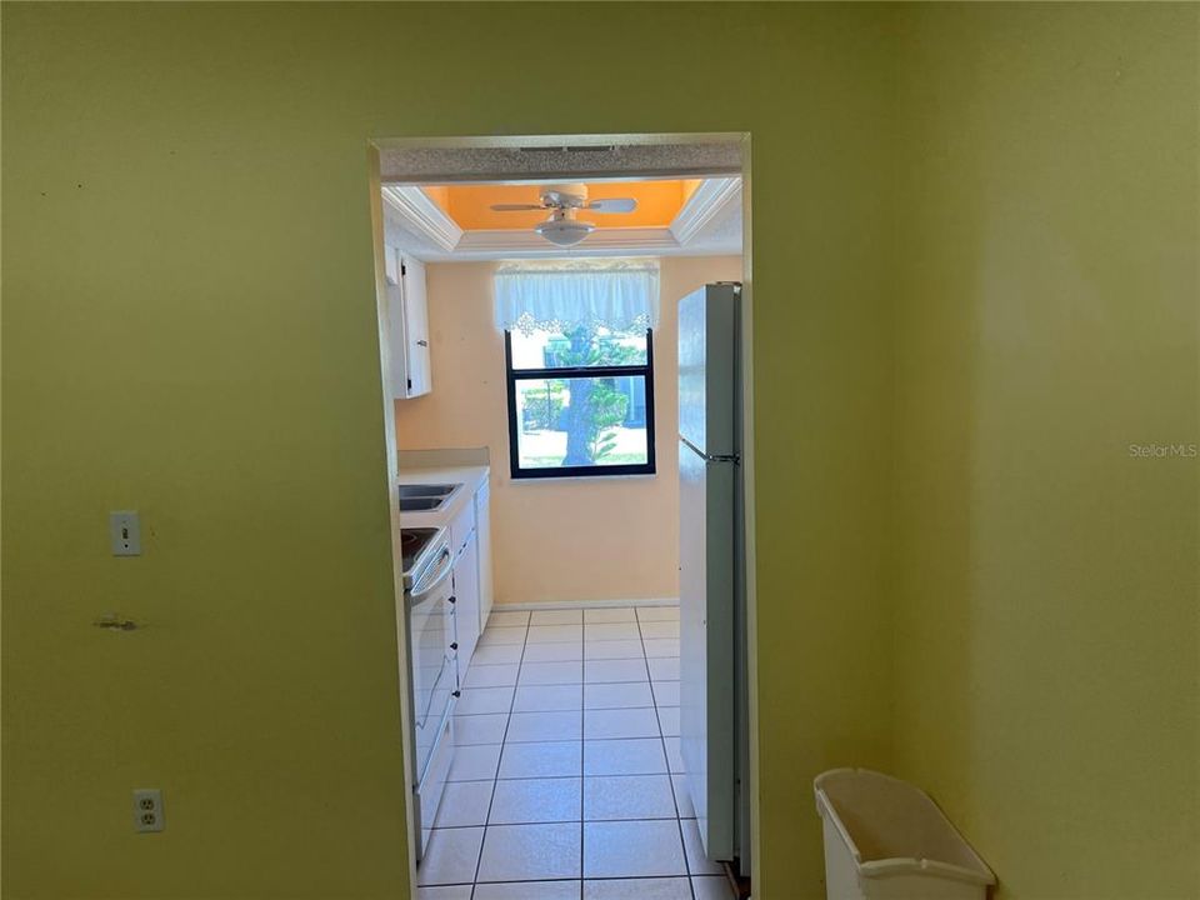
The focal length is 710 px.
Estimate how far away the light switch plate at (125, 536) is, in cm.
166.9
